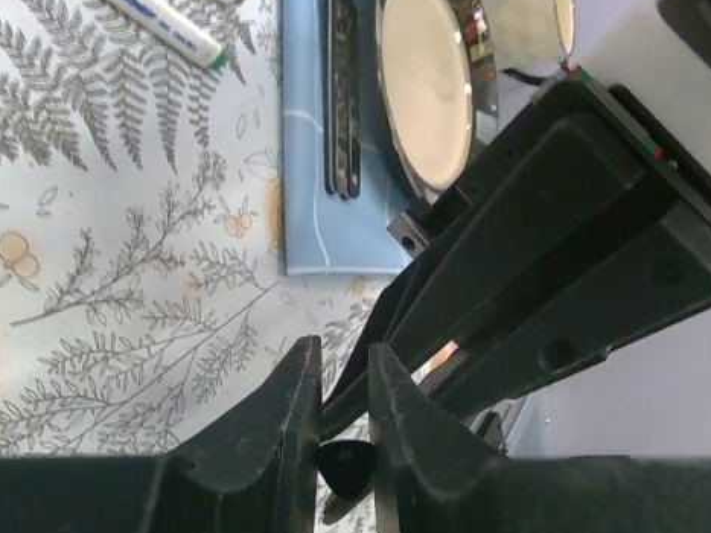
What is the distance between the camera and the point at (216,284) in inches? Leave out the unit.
10.7
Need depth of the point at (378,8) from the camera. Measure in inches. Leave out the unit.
14.4
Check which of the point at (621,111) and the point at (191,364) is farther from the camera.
point at (191,364)
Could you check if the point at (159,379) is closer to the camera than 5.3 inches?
Nope.
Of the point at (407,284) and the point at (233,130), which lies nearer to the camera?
point at (407,284)
